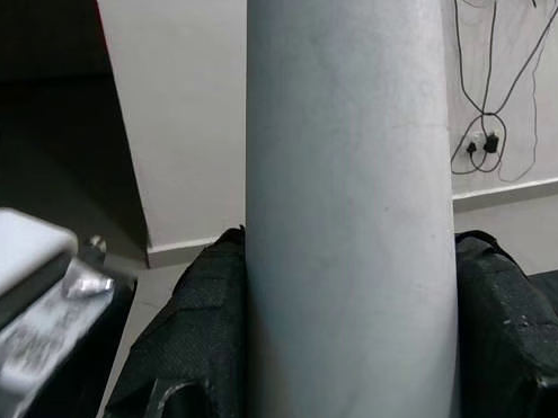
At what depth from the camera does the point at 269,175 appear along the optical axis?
0.250ft

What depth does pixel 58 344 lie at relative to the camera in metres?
0.08

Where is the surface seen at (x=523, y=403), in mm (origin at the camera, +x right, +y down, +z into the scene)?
(32, 26, 59)

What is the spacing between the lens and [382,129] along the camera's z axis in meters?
0.07

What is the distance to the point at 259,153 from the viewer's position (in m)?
0.08

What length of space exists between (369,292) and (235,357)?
0.076 ft

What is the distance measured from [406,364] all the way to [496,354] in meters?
0.01

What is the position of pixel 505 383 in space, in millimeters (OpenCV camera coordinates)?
(32, 25, 64)

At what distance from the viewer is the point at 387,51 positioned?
2.77 inches

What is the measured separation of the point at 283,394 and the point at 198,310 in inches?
0.76

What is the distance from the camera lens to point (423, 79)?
0.238ft

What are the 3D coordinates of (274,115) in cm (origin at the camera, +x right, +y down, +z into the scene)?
(-0.1, -1.5, 7.5)

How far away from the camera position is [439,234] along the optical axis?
75 mm

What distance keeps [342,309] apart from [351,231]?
12 mm

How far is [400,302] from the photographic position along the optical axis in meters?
0.07

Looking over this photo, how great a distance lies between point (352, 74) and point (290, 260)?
3.1cm

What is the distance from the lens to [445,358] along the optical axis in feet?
0.24
